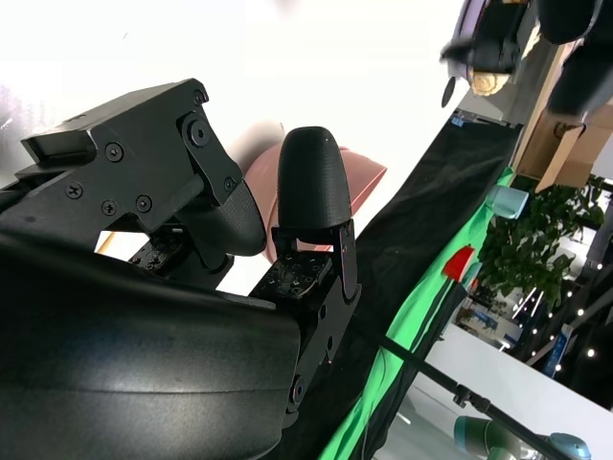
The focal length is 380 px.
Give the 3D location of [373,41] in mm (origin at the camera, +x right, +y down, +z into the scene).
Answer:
(71, -212, 418)

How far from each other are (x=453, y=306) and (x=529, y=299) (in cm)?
426.5

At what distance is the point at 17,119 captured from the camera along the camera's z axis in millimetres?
172

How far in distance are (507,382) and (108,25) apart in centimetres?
182.4

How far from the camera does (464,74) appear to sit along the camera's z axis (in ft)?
2.074

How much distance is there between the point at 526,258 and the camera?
9.609 ft

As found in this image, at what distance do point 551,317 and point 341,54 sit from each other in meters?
5.318

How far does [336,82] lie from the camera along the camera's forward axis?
390mm

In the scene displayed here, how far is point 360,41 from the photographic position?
39.6 centimetres

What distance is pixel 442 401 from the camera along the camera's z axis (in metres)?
1.538

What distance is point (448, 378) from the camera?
72.6 centimetres

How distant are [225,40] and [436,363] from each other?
1.676 metres

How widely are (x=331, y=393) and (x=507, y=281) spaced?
8.663ft

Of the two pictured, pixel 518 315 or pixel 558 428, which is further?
pixel 518 315

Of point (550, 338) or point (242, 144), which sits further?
point (550, 338)

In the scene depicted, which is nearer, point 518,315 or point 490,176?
point 490,176

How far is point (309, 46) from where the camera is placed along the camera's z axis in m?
0.330

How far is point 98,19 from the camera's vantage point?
183mm

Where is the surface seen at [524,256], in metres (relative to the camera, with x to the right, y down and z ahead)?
(1.679, 0.185, 2.926)

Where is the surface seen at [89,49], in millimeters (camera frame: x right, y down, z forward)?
(-109, -91, 185)

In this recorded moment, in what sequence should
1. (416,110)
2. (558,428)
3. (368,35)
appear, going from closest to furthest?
(368,35)
(416,110)
(558,428)

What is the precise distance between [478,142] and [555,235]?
95.92 inches

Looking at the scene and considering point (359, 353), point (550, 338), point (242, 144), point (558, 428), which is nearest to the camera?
point (242, 144)
